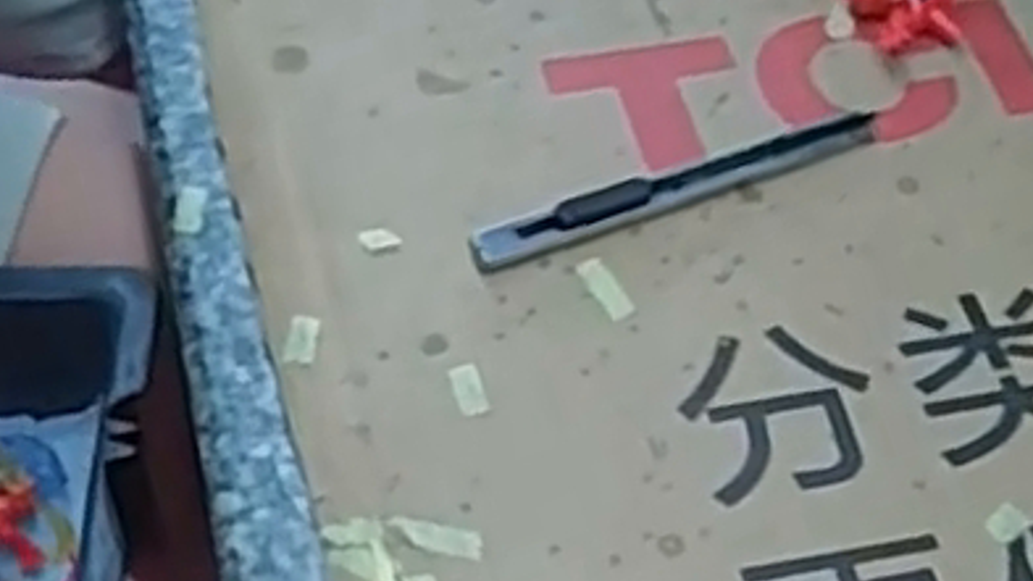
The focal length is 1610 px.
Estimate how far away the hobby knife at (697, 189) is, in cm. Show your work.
Edge pixels: (472, 257), (874, 118)
True size across the line of sight ≈ 11.7 cm
Size in the image = √((874 - 472)² + (257 - 118)²) = 425 px
Depth = focal length · true size / size in the image = 1610 · 11.7 / 425 = 44.3 cm
